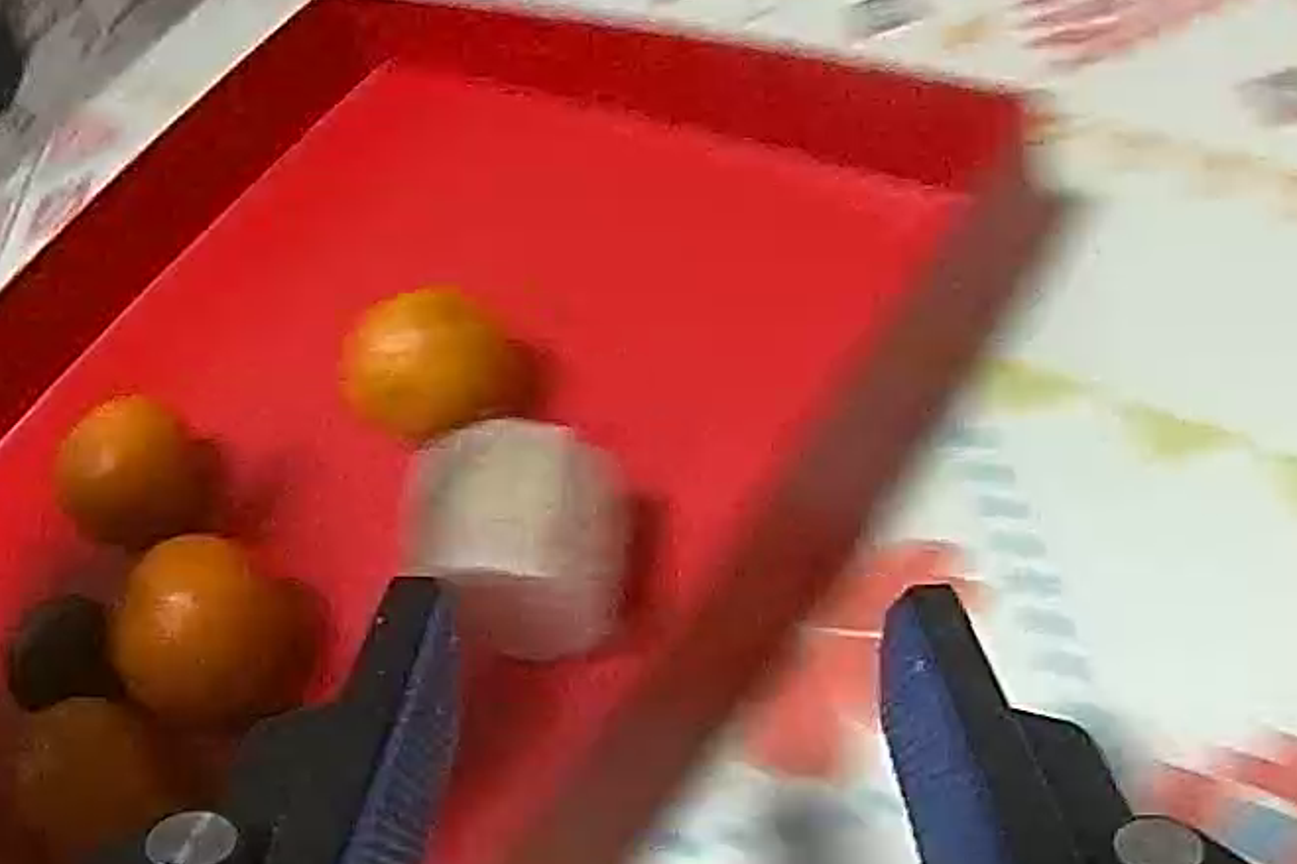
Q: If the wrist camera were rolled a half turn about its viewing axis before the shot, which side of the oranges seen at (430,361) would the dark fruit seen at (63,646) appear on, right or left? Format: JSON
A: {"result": "right"}
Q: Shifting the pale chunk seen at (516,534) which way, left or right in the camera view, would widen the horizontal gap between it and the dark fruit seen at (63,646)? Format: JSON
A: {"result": "right"}
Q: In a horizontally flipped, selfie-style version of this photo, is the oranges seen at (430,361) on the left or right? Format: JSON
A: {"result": "right"}
